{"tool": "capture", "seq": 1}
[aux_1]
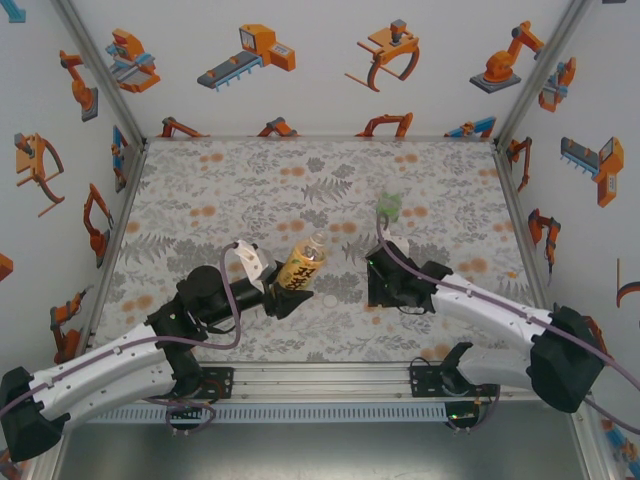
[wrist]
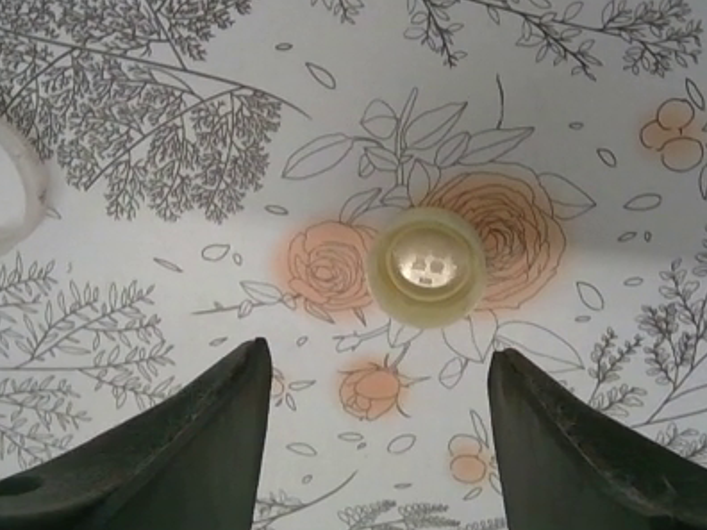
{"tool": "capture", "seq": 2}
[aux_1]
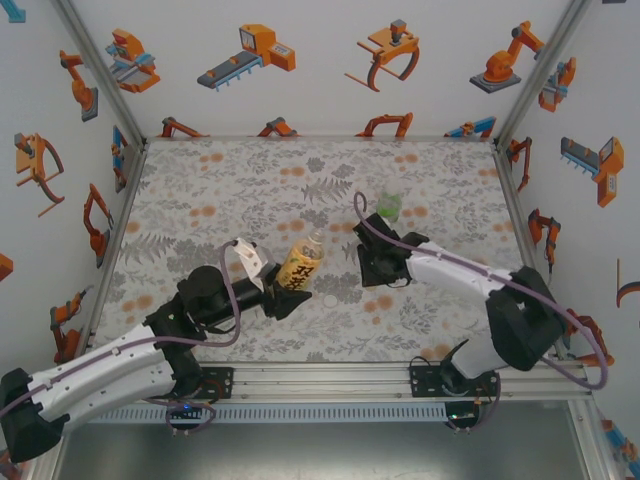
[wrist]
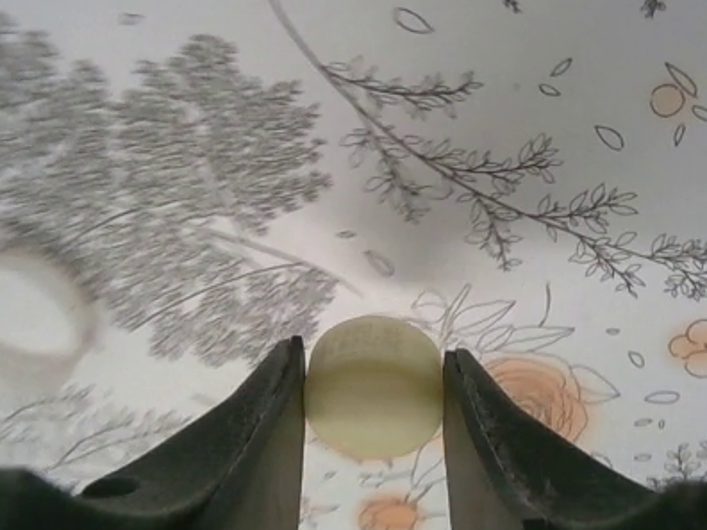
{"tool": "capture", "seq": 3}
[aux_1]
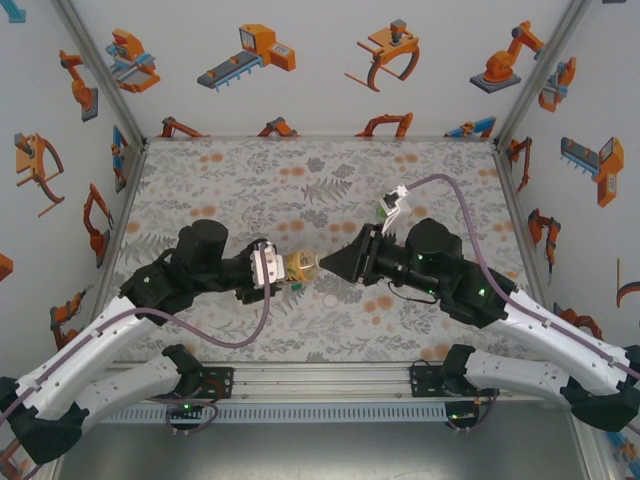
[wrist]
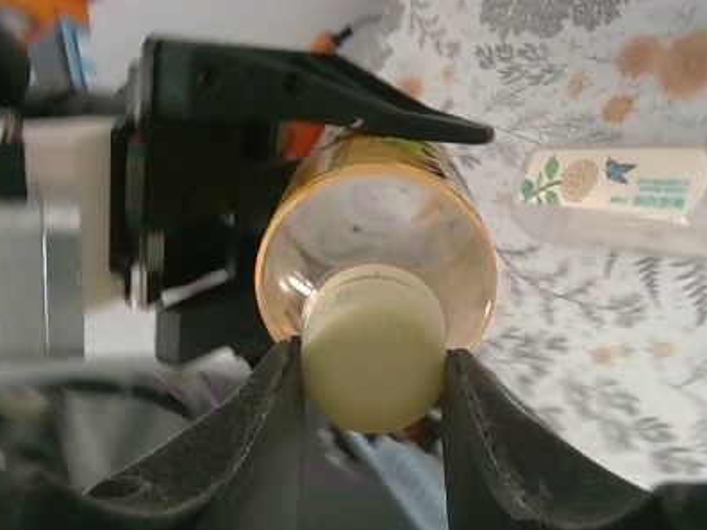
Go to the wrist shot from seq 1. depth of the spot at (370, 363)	201 millimetres
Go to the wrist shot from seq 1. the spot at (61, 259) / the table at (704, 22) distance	179 millimetres
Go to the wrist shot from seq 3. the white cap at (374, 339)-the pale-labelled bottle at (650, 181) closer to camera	the white cap
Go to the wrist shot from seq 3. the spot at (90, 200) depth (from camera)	212 millimetres
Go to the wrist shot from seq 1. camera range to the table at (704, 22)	153 millimetres
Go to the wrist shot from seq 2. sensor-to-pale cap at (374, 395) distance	139 millimetres
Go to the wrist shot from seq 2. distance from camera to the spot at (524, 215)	168 millimetres
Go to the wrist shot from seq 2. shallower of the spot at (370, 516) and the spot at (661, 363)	the spot at (661, 363)
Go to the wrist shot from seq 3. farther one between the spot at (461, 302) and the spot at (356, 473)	the spot at (356, 473)
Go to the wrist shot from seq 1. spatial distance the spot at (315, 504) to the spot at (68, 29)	155 millimetres
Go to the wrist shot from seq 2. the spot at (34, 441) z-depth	224 millimetres
